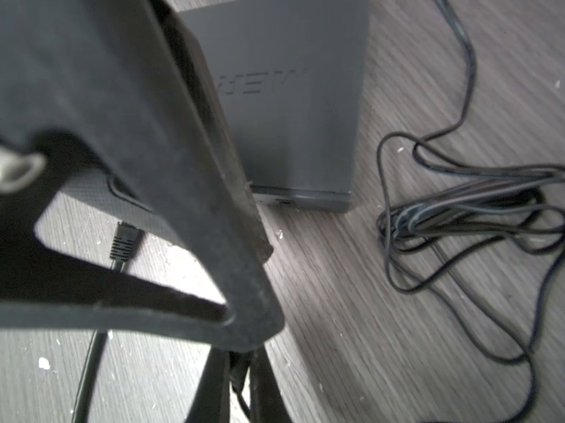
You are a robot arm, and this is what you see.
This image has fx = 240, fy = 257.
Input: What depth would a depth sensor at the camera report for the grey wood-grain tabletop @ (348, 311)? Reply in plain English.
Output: Depth: 11.6 cm.
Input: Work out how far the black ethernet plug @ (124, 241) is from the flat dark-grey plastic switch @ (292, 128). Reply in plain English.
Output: That's roughly 11.9 cm.
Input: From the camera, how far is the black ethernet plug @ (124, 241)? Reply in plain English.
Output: Looks like 13.6 cm.
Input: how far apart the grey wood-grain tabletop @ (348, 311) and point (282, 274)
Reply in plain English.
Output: Around 3.5 cm.
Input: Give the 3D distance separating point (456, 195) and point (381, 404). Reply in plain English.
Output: It comes to 9.0 cm.
